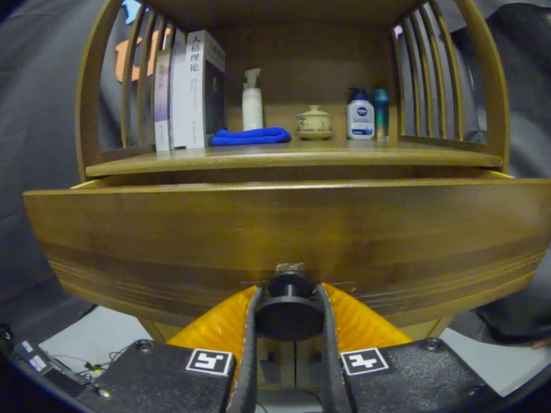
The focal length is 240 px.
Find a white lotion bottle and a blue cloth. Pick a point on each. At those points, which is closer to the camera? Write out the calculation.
White lotion bottle: pixel (251, 93), depth: about 47.8 cm
Blue cloth: pixel (274, 134), depth: about 41.1 cm
Compare the depths: 41.1 < 47.8
Closer: blue cloth
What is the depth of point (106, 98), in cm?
72.0
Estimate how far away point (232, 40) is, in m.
0.47
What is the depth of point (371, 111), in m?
0.50
